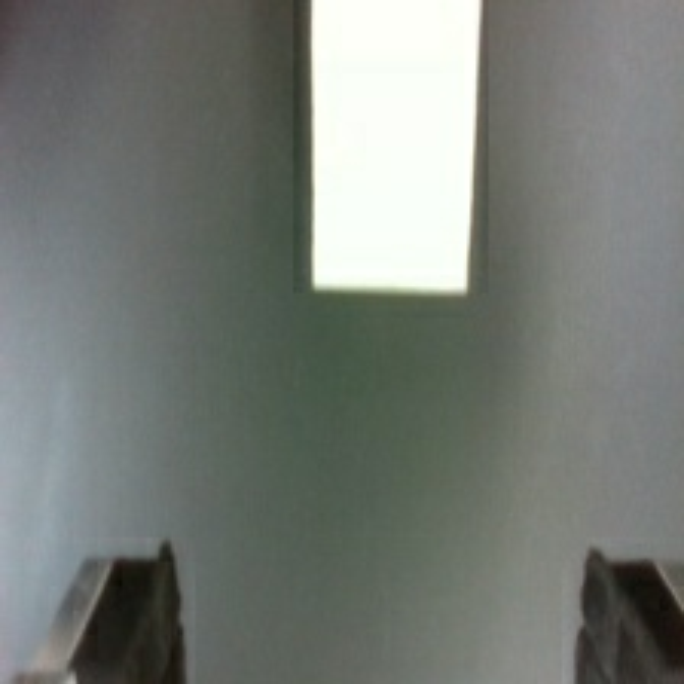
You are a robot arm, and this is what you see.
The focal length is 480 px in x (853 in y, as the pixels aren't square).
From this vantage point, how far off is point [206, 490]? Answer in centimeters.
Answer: about 13.9 centimeters
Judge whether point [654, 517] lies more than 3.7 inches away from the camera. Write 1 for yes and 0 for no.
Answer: 1
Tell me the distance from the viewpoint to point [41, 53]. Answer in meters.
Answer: about 0.121 meters
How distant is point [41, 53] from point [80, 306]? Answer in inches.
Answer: about 1.5 inches
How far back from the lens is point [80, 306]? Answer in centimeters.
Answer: about 13.1 centimeters
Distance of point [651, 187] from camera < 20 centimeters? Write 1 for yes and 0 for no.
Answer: 1
